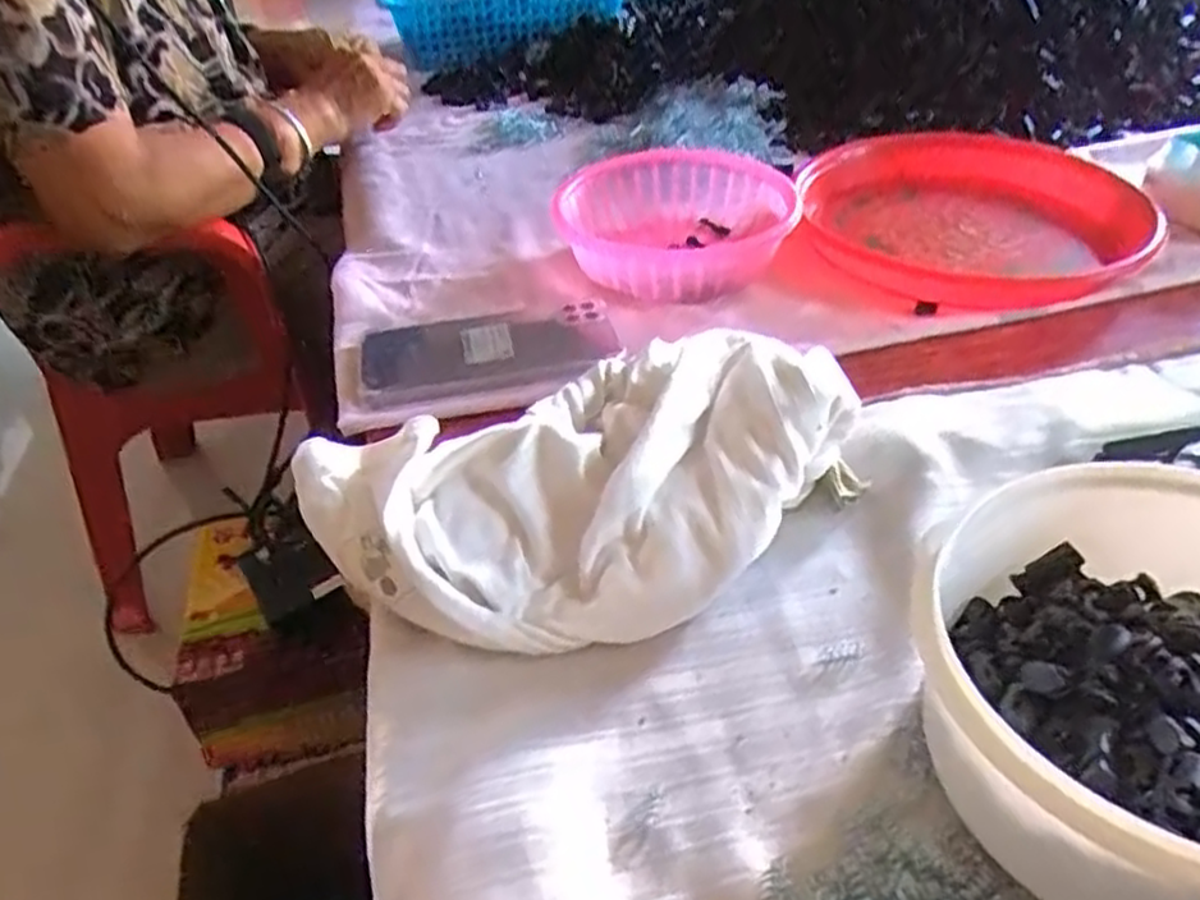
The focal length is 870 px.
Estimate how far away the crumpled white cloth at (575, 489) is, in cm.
41.9
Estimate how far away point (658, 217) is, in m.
0.624
